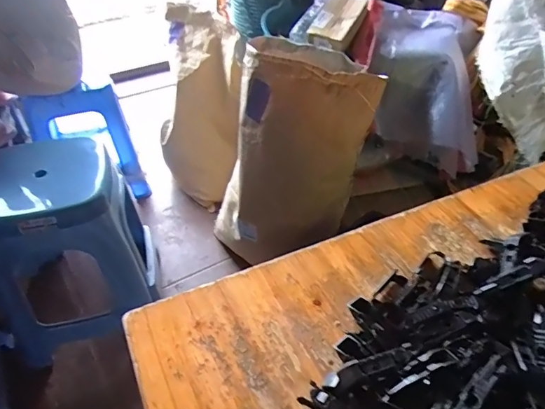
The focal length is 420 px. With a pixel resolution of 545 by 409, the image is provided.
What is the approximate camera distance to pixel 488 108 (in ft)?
4.276

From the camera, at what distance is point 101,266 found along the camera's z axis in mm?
1016

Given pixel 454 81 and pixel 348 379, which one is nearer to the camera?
pixel 348 379

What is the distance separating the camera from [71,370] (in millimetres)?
1097

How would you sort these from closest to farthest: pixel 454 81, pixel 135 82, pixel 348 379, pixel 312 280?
pixel 348 379, pixel 312 280, pixel 454 81, pixel 135 82

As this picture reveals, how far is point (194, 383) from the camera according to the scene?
0.344m

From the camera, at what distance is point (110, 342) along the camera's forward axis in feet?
3.555

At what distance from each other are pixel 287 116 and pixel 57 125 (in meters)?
0.948

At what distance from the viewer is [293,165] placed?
111.1 cm

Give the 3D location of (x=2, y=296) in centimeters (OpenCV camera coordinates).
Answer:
(-66.8, 22.8, 104.0)

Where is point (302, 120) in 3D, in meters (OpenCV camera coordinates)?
(0.075, -0.208, 1.047)

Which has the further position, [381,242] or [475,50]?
[475,50]

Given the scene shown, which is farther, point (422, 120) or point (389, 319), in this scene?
point (422, 120)

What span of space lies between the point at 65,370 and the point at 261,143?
783 millimetres

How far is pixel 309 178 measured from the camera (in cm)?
113.4

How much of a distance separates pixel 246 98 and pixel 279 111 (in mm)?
92

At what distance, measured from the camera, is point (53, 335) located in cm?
104.1

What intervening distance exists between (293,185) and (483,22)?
856mm

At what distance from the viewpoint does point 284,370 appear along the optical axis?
0.358 meters

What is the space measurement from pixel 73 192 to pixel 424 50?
108.7cm

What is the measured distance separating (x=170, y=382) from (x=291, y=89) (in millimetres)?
778

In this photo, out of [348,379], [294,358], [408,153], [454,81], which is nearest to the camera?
[348,379]

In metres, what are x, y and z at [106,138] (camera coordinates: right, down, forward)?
(-0.671, -0.267, 1.710)
